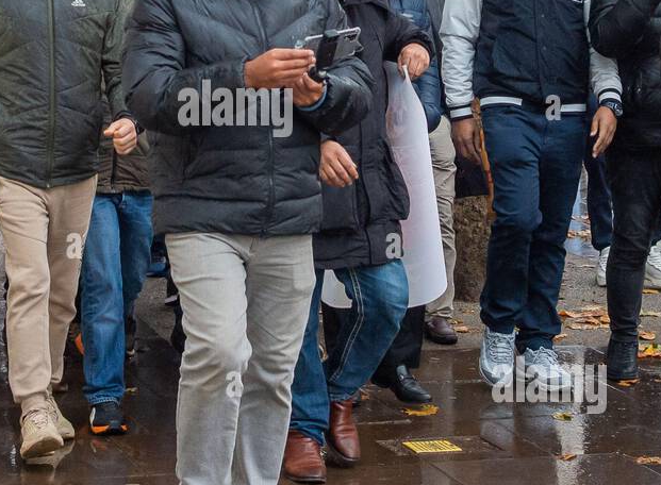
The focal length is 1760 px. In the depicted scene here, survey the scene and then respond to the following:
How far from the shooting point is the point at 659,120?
26.1 feet

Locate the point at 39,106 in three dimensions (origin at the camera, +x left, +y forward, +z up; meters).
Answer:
(1.14, 6.85, 0.53)

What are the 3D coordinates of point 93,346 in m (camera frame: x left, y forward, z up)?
(0.98, 7.26, -0.43)

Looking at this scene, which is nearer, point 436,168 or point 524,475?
point 524,475

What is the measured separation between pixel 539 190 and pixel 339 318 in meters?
1.24

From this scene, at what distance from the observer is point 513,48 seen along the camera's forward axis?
7.83 meters

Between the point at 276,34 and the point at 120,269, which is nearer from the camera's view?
the point at 276,34

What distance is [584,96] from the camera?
791 cm

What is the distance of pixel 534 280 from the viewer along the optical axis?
8103mm

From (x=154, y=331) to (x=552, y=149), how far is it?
107 inches

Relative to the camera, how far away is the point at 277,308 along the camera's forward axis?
5507 millimetres

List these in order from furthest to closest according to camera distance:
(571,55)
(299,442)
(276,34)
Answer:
(571,55), (299,442), (276,34)

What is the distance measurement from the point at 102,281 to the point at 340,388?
3.80ft

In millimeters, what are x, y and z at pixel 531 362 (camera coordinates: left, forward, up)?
(-915, 8127, -544)

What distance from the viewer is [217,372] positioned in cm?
528

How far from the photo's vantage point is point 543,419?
7.51m

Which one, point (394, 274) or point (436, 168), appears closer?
point (394, 274)

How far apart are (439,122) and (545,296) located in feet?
3.07

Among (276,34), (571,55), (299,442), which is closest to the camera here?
(276,34)

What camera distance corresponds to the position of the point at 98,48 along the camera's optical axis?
22.9ft

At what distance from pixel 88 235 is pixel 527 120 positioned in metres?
2.01

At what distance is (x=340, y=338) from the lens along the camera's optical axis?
6.96m

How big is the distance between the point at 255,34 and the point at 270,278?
76cm
